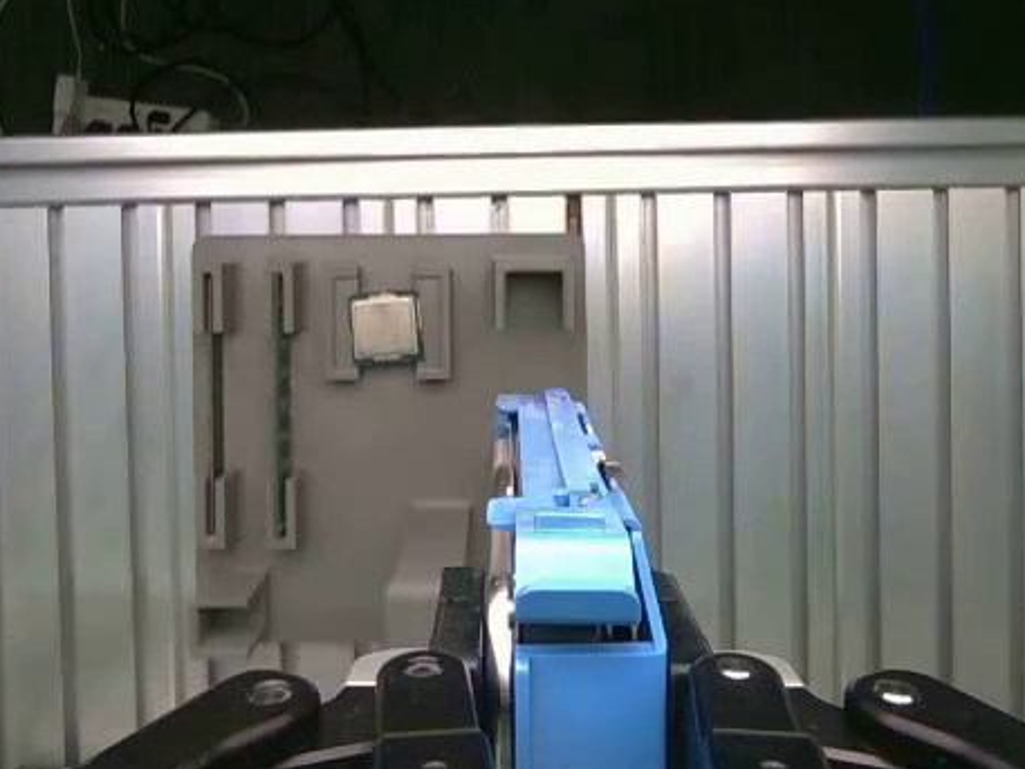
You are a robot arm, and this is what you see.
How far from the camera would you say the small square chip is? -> 455 millimeters
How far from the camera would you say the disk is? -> 128 millimeters
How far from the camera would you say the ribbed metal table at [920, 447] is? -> 478 millimeters
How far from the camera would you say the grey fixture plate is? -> 464 millimeters
